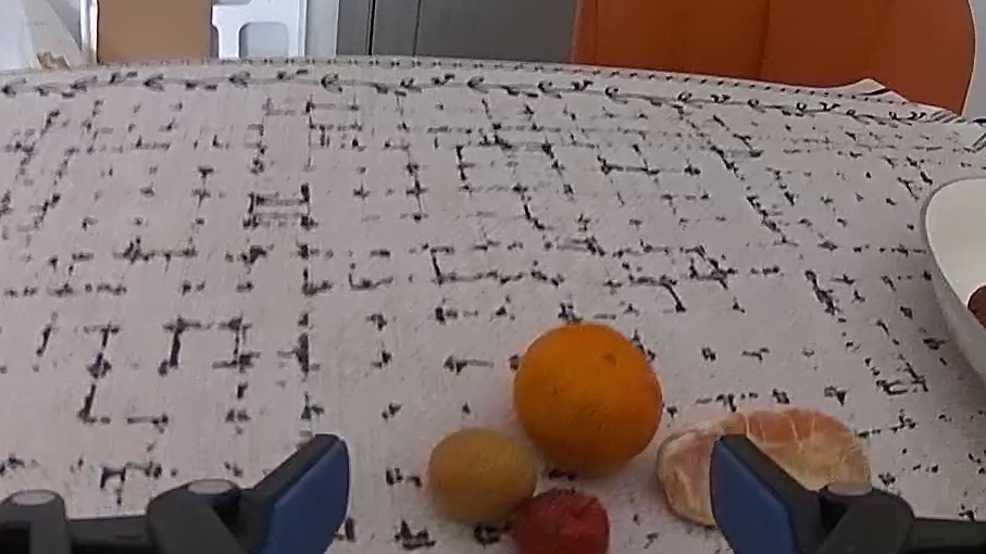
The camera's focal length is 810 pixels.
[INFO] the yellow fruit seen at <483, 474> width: 0.026m
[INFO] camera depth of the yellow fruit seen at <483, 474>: 0.198m
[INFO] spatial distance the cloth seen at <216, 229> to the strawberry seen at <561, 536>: 0.177m
